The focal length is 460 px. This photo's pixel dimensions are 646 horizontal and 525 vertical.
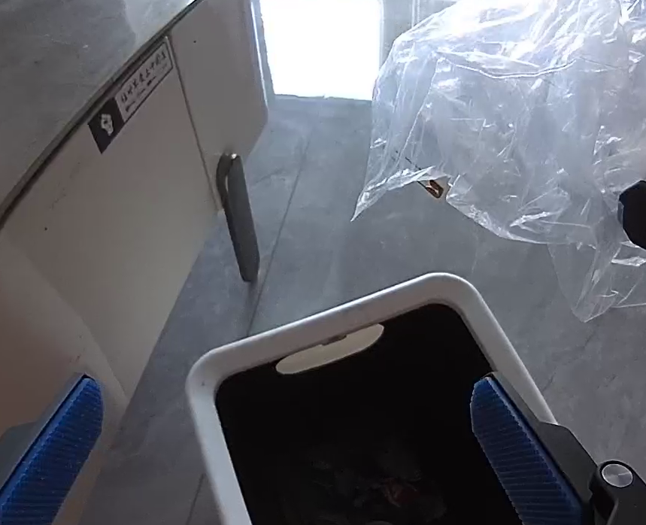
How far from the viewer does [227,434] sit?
0.267 m

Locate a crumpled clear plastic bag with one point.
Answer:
(568, 90)

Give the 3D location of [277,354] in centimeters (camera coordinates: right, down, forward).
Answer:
(-2.9, 5.9, 29.2)

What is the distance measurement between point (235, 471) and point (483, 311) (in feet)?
0.610

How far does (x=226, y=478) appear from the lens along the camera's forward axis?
0.776ft

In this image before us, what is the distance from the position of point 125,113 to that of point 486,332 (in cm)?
29.1

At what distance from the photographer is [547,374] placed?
0.549 metres

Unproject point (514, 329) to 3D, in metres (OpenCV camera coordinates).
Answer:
(0.265, 0.092, 0.594)

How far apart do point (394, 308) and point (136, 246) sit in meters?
0.209

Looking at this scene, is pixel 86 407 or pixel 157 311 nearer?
pixel 86 407

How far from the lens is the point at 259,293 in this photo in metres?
0.649

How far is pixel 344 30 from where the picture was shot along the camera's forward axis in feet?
3.844

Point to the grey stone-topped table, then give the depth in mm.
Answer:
(32, 53), 317 mm

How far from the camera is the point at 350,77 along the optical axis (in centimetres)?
100.6

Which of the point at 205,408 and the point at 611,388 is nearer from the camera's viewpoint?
the point at 205,408

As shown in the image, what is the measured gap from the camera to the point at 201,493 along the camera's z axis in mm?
482

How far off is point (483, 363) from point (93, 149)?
29.3 centimetres

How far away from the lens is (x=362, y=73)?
1012mm

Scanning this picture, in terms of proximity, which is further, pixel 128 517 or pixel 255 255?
pixel 255 255

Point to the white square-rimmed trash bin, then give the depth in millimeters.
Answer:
(384, 429), 460 millimeters
